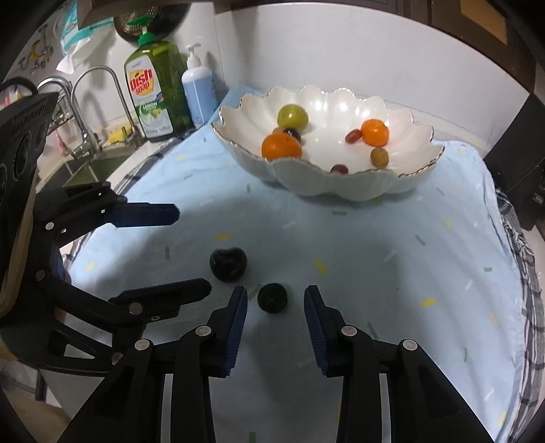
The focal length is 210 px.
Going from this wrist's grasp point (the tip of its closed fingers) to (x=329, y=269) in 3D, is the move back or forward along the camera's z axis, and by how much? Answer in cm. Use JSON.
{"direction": "forward", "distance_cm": 3.2}

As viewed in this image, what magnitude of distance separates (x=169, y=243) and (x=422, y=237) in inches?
9.93

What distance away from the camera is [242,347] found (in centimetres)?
12.9

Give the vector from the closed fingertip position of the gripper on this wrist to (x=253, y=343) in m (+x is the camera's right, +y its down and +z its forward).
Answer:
(-0.016, 0.039, 0.001)

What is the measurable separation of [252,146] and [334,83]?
0.212 m

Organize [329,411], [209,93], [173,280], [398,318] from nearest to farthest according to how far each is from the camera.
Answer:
[329,411]
[398,318]
[173,280]
[209,93]

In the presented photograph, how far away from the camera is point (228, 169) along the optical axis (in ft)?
0.833

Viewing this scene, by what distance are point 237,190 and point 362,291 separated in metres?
0.165

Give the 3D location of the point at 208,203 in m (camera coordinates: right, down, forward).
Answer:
(-0.073, -0.033, 0.218)

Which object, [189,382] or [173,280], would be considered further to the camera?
[173,280]

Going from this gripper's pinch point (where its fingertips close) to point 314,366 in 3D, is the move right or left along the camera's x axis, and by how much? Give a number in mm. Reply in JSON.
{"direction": "right", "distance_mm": 25}

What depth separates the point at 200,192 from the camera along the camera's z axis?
230 millimetres

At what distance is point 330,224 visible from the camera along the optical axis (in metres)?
0.190

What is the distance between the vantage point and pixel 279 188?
22.5cm

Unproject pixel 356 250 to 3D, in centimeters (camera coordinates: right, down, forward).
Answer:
(6.9, 1.4, 17.0)

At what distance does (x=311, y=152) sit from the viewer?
0.871 ft

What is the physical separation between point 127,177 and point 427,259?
0.425m

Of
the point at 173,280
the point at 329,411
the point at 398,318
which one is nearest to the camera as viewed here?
the point at 329,411

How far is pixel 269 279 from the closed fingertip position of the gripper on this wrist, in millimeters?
32

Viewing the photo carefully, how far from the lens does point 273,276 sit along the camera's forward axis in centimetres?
16.2

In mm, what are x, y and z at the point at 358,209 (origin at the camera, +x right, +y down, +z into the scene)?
(83, -25, 199)

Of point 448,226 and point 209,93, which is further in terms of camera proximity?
point 209,93

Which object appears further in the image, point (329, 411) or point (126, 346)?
point (329, 411)

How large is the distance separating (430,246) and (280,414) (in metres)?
0.192

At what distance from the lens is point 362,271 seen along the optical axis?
0.157m

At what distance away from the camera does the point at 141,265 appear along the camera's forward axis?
0.172m

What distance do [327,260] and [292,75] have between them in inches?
13.61
